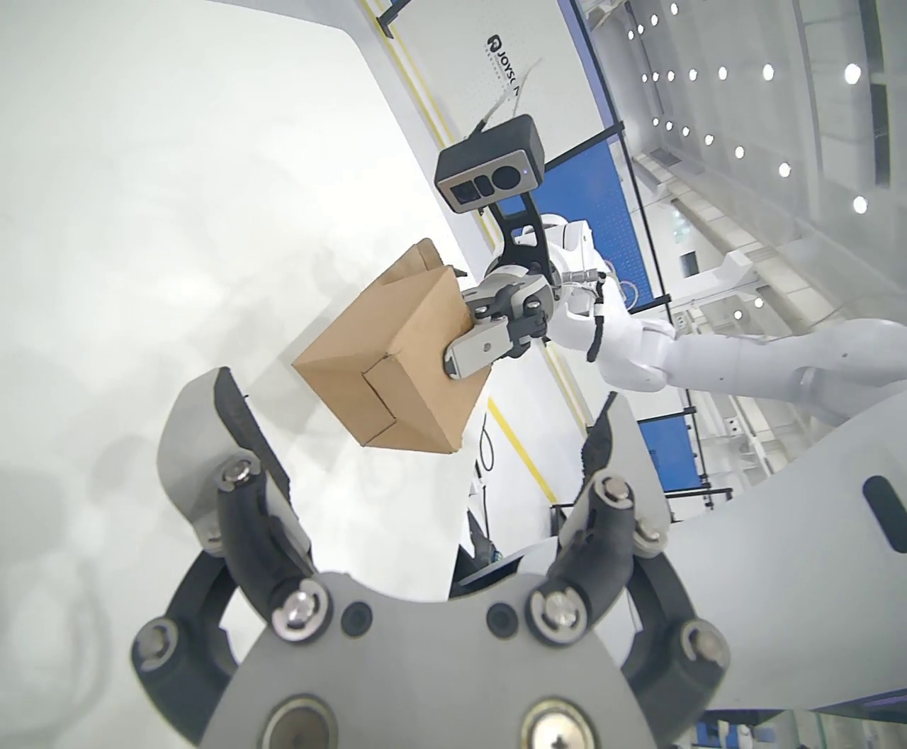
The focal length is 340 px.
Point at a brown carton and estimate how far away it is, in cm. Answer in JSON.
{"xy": [395, 354], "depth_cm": 16.0}
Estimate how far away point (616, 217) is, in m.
2.651
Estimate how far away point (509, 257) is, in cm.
29.4
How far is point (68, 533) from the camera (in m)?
0.141
